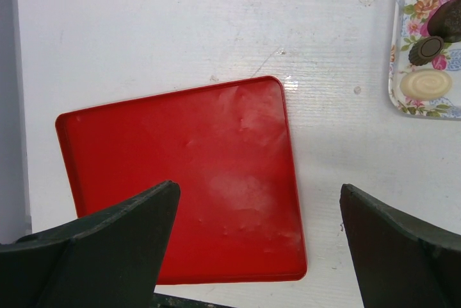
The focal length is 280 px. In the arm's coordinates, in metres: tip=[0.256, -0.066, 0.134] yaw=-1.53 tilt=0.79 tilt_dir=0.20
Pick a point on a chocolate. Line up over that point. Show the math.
Chocolate: at (451, 22)
Where the gripper would land: (283, 162)
Gap right in the image ≈ 0.134 m
Gap up in the image ≈ 0.116 m
Image right, in the arm's axes = (cos(yaw), sin(yaw)) = (cos(-1.53), sin(-1.53)) = (0.041, -0.999)
Image up, in the arm's axes = (-sin(yaw), cos(yaw)) = (0.999, 0.041)
Move = gap right × image right + gap up × image up = 0.134 × (0.041, -0.999) + 0.116 × (0.999, 0.041) = (0.121, -0.129) m
Target = tip + move = (0.256, -0.066) + (0.121, -0.129) = (0.377, -0.195) m
Distance to move = √(0.121² + (-0.129)²) = 0.177 m
Already lined up (within 0.02 m)? 0.177 ≥ 0.02, so no
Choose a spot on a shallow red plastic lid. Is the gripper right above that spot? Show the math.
Shallow red plastic lid: at (202, 137)
Where the gripper would land: (283, 162)
Gap right in the image ≈ -0.083 m
Gap up in the image ≈ 0.022 m
Image right, in the arm's axes = (cos(yaw), sin(yaw)) = (cos(-1.53), sin(-1.53)) = (0.041, -0.999)
Image up, in the arm's axes = (-sin(yaw), cos(yaw)) = (0.999, 0.041)
Move = gap right × image right + gap up × image up = -0.083 × (0.041, -0.999) + 0.022 × (0.999, 0.041) = (0.019, 0.084) m
Target = tip + move = (0.256, -0.066) + (0.019, 0.084) = (0.275, 0.018) m
Distance to move = √(0.019² + 0.084²) = 0.086 m
Lined up (within 0.02 m)? 0.086 ≥ 0.02, so no
